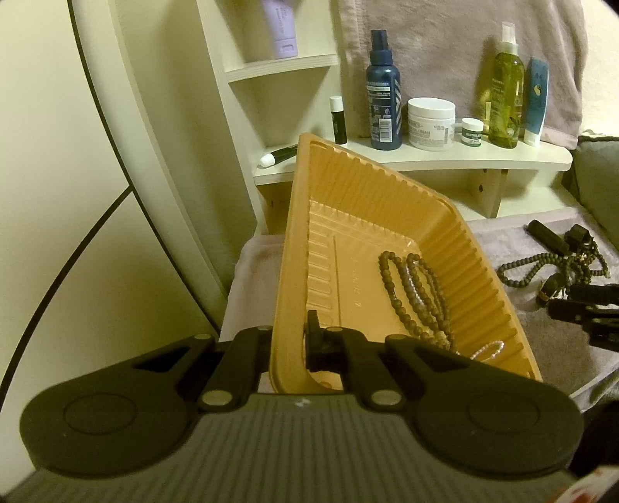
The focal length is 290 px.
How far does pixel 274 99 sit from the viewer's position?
0.355 meters

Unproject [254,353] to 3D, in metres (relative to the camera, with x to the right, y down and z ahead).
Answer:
(-0.014, 0.033, 0.083)

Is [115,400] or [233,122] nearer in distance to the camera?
[115,400]

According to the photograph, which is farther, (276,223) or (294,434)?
(276,223)

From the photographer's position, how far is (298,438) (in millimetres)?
47

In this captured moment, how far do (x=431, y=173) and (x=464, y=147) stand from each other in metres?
0.083

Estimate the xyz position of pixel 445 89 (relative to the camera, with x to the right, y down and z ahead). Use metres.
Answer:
(0.191, -0.207, 0.309)

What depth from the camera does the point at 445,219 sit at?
1.037 ft

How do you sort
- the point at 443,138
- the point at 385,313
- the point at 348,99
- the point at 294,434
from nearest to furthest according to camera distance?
1. the point at 294,434
2. the point at 385,313
3. the point at 443,138
4. the point at 348,99

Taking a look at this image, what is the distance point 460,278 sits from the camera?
0.261 metres

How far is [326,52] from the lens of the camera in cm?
30.6

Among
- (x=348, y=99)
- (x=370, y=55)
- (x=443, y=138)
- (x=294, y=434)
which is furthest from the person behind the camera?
(x=348, y=99)

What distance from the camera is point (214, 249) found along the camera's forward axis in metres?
0.549

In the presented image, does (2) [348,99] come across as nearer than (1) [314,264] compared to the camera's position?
No

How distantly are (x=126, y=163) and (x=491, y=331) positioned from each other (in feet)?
1.647

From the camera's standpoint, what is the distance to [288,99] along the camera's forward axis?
35.5cm

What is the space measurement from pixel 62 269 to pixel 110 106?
23.3 cm

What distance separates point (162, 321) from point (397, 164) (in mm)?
444

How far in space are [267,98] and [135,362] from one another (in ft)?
1.206

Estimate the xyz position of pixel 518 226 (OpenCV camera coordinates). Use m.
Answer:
(0.307, -0.026, 0.324)

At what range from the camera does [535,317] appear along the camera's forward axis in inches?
8.78

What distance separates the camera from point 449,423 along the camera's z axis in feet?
0.149

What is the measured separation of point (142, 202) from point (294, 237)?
37.6 centimetres
